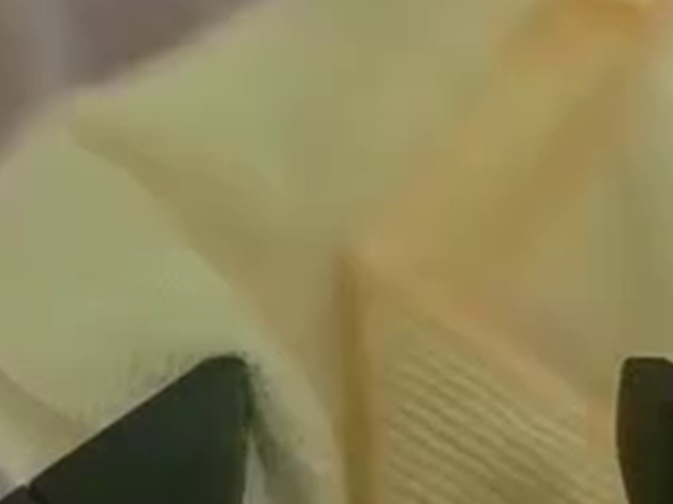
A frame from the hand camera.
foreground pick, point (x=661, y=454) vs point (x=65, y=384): Point (x=661, y=454).
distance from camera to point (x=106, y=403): 12.4 cm.
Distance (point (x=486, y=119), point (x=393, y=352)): 3.7 cm.
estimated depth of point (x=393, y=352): 12.7 cm.
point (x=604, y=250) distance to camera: 13.6 cm.
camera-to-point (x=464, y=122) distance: 14.3 cm.
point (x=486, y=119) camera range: 14.3 cm.
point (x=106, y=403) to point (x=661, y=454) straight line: 6.4 cm.
